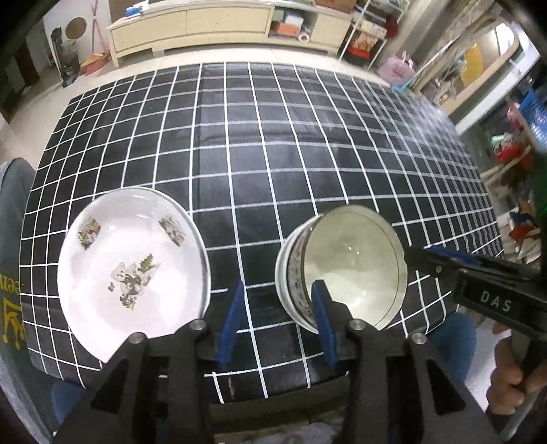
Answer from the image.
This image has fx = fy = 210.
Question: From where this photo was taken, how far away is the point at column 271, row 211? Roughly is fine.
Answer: 27 centimeters from the camera.

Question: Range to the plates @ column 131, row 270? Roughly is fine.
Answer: The plates @ column 131, row 270 sits about 20 centimeters away.

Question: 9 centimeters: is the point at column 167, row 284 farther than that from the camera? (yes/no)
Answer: Yes.

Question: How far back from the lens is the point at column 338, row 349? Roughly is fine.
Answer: It's roughly 7 centimeters from the lens.

